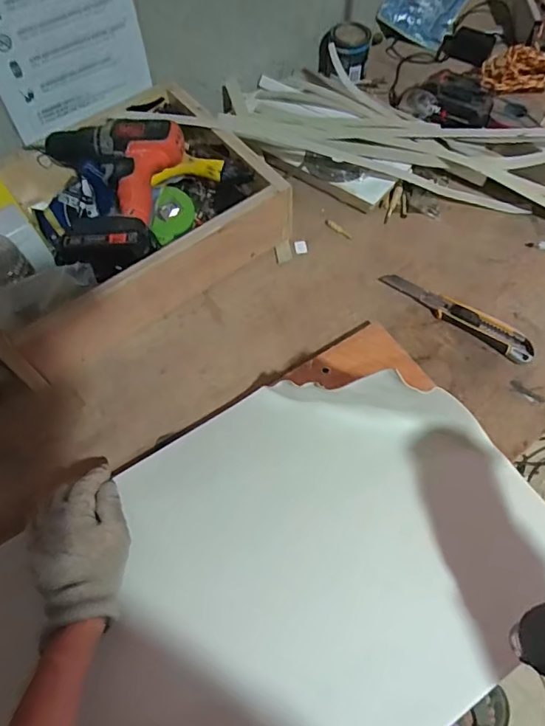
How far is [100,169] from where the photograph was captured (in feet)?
2.105

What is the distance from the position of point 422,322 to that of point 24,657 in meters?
0.579

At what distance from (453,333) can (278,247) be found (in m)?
0.265

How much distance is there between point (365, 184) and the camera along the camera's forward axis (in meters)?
0.735

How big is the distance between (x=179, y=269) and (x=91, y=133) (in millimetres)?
213

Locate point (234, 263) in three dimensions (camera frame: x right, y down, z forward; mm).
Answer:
(-52, -137, 682)

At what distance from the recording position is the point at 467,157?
2.444 feet

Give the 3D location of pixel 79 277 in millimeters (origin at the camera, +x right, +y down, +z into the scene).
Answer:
(-215, -96, 553)

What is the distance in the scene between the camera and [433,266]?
68.7 cm

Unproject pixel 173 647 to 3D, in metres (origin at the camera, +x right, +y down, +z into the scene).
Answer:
(-0.093, 0.268, 0.466)

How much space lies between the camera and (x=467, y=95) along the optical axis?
75.2cm

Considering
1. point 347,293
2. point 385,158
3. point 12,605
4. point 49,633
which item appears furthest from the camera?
point 385,158

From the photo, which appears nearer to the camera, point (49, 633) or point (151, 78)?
point (49, 633)

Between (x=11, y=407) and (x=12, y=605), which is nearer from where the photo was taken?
(x=12, y=605)

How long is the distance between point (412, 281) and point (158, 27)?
48.4cm

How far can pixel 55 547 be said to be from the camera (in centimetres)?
44.9

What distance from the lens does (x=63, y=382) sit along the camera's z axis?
617 millimetres

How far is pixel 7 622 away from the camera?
1.601ft

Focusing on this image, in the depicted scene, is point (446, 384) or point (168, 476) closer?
point (168, 476)

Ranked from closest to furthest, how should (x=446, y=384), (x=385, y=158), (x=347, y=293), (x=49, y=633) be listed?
(x=49, y=633), (x=446, y=384), (x=347, y=293), (x=385, y=158)

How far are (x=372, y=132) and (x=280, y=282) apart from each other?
28.7 centimetres

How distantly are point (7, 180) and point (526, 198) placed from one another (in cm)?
75.3

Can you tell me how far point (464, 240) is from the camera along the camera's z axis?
2.302ft
